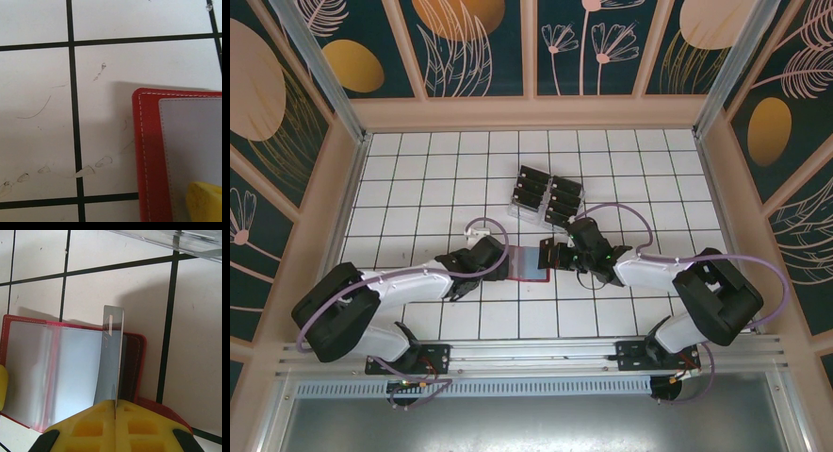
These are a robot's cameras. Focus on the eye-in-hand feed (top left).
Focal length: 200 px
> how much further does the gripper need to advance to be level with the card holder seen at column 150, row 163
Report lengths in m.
0.016 m
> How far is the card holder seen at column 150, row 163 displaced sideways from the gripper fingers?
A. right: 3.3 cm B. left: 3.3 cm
A.
